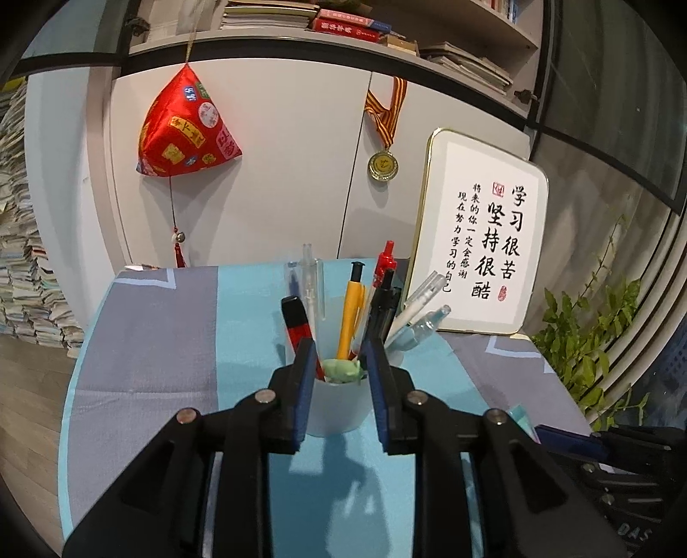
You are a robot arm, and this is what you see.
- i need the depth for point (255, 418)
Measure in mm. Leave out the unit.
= 67
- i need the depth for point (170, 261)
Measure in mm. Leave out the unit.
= 517
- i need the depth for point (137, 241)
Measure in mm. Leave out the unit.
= 457
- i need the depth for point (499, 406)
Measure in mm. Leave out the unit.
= 225
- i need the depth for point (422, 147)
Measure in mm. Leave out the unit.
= 515
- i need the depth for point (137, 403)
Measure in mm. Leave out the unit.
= 160
